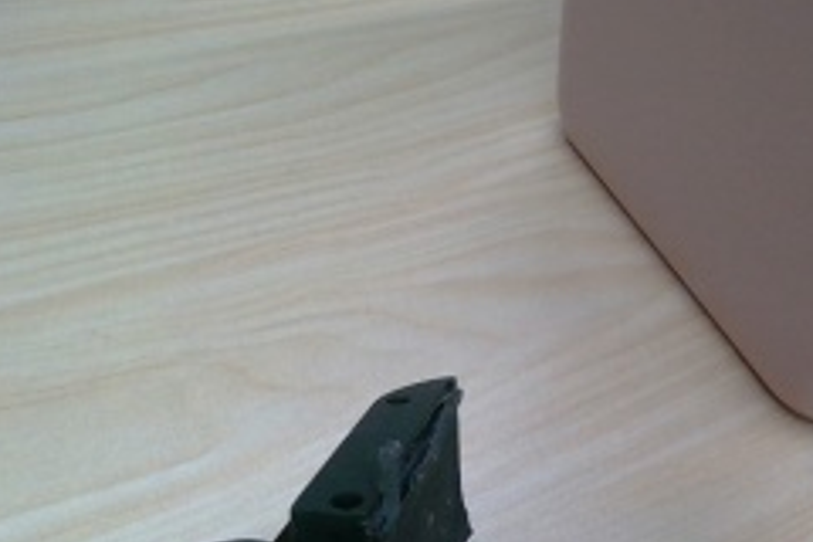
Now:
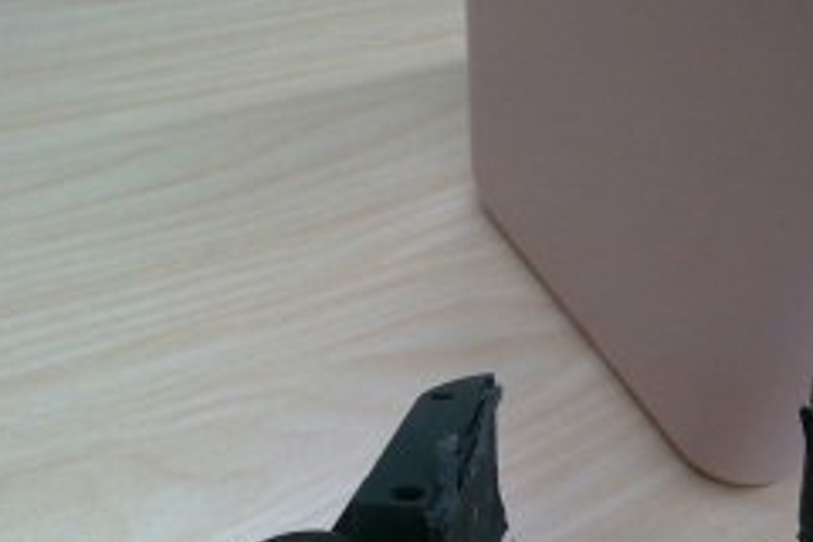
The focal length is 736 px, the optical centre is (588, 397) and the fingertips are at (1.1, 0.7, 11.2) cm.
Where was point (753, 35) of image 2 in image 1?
out of view
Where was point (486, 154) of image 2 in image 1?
[570, 89]
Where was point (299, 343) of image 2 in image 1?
[383, 263]
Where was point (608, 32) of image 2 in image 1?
out of view
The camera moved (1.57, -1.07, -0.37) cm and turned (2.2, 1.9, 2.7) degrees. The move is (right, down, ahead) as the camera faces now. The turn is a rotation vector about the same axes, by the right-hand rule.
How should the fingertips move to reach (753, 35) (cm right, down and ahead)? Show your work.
Same point in image 1: out of view, so can't triangulate
Depth: about 11.8 cm
Right of the camera = (x - centre x) * depth / focal length = (753 - 588) * 11.8 / 736 = 2.6 cm
Down from the camera = (y - centre y) * depth / focal length = (35 - 397) * 11.8 / 736 = -5.8 cm
From the fingertips = (right, down, depth) - fingertips = (2.6, -5.8, 11.8) - (1.1, 0.7, 11.2) = (1.5, -6.5, 0.6) cm
If I closed now, would that point be between the fingertips? no
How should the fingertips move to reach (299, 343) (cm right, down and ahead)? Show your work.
Same point in image 1: (383, 263)
Lens distortion: small
With the camera's turn undone = (383, 263) rotated by (-2.2, -1.9, -2.7) degrees = (352, 301)
Shift in x = 352 - 299 = 53 px
Pixels from centre = 352 - 588 = -236 px
Depth = (focal length * move right - pixels from centre * move ahead) / shift = (736 * 1.57 - (-236) * (-0.37)) / 53 = (1155.52 - 87.32) / 53 = 1068.2 / 53 = 20.2 cm
Right of the camera = (x - centre x) * depth / focal length = (299 - 588) * 20.2 / 736 = -7.9 cm
Down from the camera = (y - centre y) * depth / focal length = (343 - 397) * 20.2 / 736 = -1.5 cm
From the fingertips = (right, down, depth) - fingertips = (-7.9, -1.5, 20.2) - (1.1, 0.7, 11.2) = (-9.0, -2.2, 9.0) cm
If I closed now, would that point be between the fingertips? no
